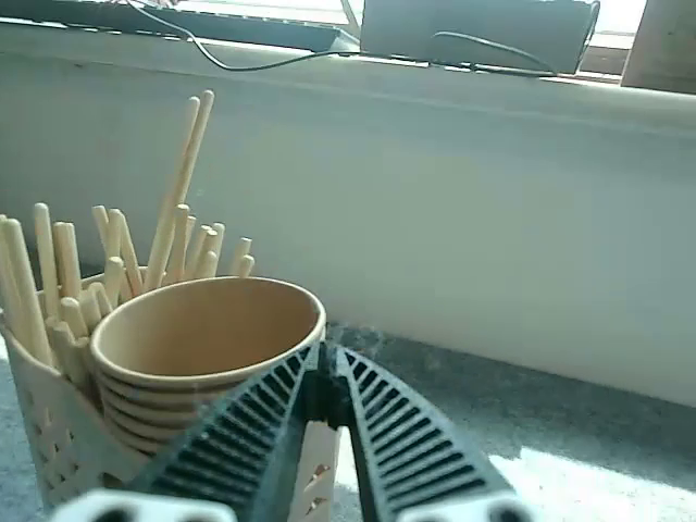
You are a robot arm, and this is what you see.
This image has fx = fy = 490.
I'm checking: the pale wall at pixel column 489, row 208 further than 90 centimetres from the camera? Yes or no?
No
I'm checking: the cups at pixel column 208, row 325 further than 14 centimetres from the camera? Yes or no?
Yes
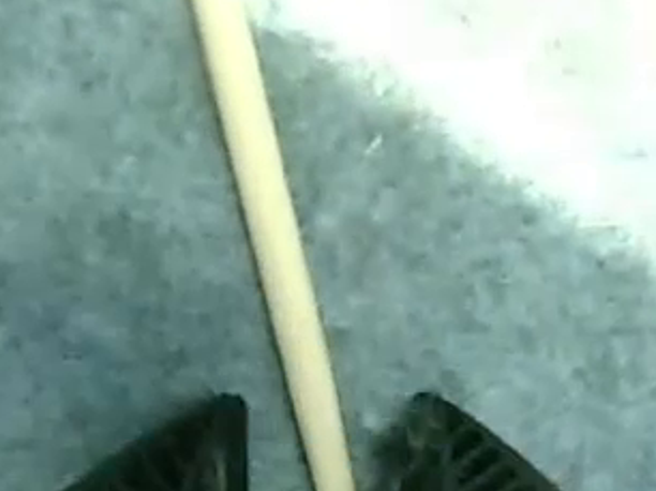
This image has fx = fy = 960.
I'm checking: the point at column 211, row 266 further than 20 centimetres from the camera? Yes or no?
No
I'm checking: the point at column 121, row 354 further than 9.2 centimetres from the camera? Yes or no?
Yes
